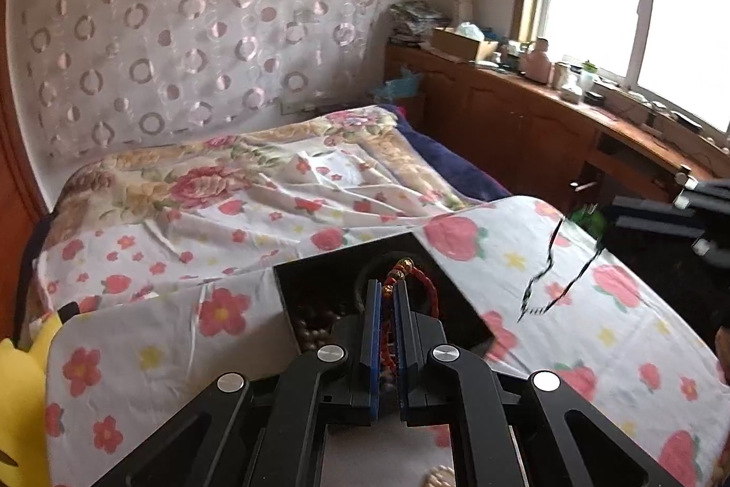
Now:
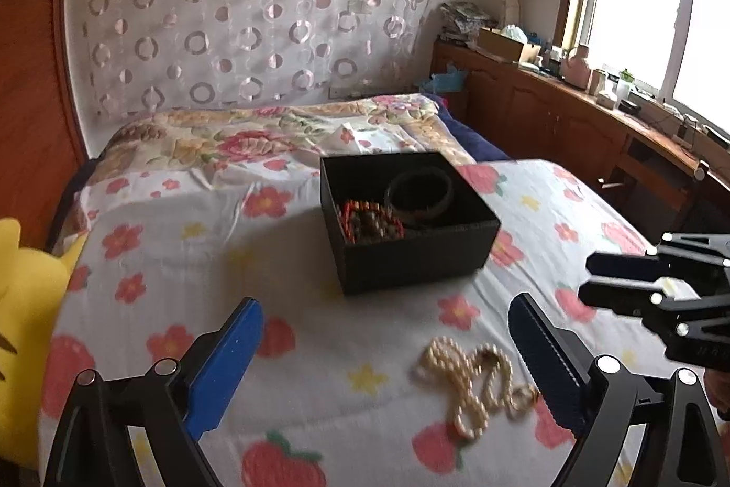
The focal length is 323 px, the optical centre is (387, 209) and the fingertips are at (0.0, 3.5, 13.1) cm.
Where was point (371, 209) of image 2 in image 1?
[339, 320]
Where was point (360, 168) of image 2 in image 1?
[317, 270]
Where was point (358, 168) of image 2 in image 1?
[316, 270]
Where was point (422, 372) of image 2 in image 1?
out of view
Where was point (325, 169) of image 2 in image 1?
[278, 276]
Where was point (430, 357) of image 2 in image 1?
out of view
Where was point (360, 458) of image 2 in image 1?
out of view
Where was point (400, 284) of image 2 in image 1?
[387, 414]
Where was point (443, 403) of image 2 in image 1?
out of view
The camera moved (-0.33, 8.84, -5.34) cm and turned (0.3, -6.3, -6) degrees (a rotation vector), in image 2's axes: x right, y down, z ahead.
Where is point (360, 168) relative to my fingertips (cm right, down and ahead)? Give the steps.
In image 1: (317, 270)
Lens distortion: small
Without the rotation = (317, 270) rotated by (-0.3, 6.3, 6) degrees = (347, 265)
Disparity in y = 265 - 168 = 97 px
Pixels from centre = 265 - 209 = 56 px
Depth = (focal length × move down - pixels from centre × move ahead) / disparity = (323 × 8.84 - 56 × (-5.34)) / 97 = (2855.32 - (-299.04)) / 97 = 3154.36 / 97 = 32.5 cm
Right of the camera = (x - centre x) × depth / focal length = (360 - 387) × 32.5 / 323 = -2.7 cm
Down from the camera = (y - centre y) × depth / focal length = (168 - 209) × 32.5 / 323 = -4.1 cm
From the fingertips = (right, down, depth) - fingertips = (-2.7, -4.1, 32.5) - (0.0, 3.5, 13.1) = (-2.7, -7.6, 19.4) cm
Between the fingers? no
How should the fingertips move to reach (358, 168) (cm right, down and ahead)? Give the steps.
In image 1: (316, 270)
Lens distortion: small
Without the rotation = (316, 270) rotated by (-0.3, 6.3, 6) degrees = (346, 265)
Disparity in y = 265 - 168 = 97 px
Pixels from centre = 265 - 209 = 56 px
Depth = (focal length × move down - pixels from centre × move ahead) / disparity = (323 × 8.84 - 56 × (-5.34)) / 97 = (2855.32 - (-299.04)) / 97 = 3154.36 / 97 = 32.5 cm
Right of the camera = (x - centre x) × depth / focal length = (358 - 387) × 32.5 / 323 = -2.9 cm
Down from the camera = (y - centre y) × depth / focal length = (168 - 209) × 32.5 / 323 = -4.1 cm
From the fingertips = (right, down, depth) - fingertips = (-2.9, -4.1, 32.5) - (0.0, 3.5, 13.1) = (-2.9, -7.6, 19.4) cm
Between the fingers? no
